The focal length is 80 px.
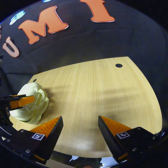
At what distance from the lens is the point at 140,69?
563mm

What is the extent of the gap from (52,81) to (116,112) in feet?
1.699

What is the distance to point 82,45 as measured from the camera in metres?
0.492

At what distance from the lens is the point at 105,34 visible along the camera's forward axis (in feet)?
1.293

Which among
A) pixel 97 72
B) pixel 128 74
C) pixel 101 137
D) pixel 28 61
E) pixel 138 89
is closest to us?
pixel 101 137

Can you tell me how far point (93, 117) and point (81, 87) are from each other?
0.699 ft

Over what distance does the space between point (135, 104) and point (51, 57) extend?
70.1 centimetres

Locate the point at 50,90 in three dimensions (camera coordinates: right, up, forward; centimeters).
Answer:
(-23.9, -5.4, 50.5)

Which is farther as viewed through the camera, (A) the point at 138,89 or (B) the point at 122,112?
(A) the point at 138,89

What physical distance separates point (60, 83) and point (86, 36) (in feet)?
1.403

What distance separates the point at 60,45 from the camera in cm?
47.8

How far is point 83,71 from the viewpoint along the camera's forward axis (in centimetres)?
55.8

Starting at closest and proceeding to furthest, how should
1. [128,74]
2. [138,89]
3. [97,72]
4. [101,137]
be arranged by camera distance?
[101,137] → [138,89] → [128,74] → [97,72]

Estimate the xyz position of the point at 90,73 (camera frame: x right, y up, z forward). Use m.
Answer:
(0.048, 0.083, 0.516)

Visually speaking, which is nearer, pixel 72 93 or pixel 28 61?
pixel 72 93

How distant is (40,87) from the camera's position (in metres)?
0.364

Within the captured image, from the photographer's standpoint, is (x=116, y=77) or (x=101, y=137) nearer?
(x=101, y=137)

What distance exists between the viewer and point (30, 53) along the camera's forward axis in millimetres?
487

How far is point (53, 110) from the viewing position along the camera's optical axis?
14.81 inches

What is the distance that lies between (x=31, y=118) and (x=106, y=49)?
70.4 centimetres

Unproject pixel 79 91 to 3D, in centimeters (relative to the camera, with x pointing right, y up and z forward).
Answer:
(-2.3, -4.8, 43.0)

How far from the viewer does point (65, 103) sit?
395mm

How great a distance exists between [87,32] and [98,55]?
0.773 feet
